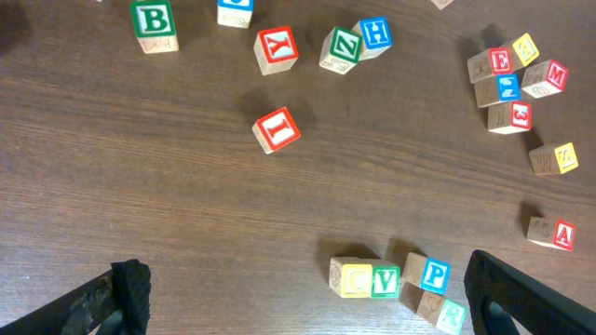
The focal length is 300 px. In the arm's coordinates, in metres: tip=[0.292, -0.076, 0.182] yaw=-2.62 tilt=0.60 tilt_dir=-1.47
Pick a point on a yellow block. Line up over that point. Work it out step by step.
Yellow block: pixel (524, 46)
Going straight down, the gripper lands at: (240, 221)
Error right in the image ≈ 0.321 m
Error up in the image ≈ 0.201 m
Image right, in the arm's axes = (cos(yaw), sin(yaw)) = (cos(-2.62), sin(-2.62)) = (-0.867, -0.498)
Image up, in the arm's axes = (-sin(yaw), cos(yaw)) = (0.498, -0.867)
Move = error right * image right + error up * image up = 0.321 * (-0.867, -0.498) + 0.201 * (0.498, -0.867) = (-0.178, -0.334) m
New position = tip + move = (0.292, -0.076) + (-0.178, -0.334) = (0.114, -0.410) m
Distance to move = sqrt((-0.178)^2 + (-0.334)^2) = 0.378 m
Lined up already (within 0.02 m)? 0.378 >= 0.02, so no
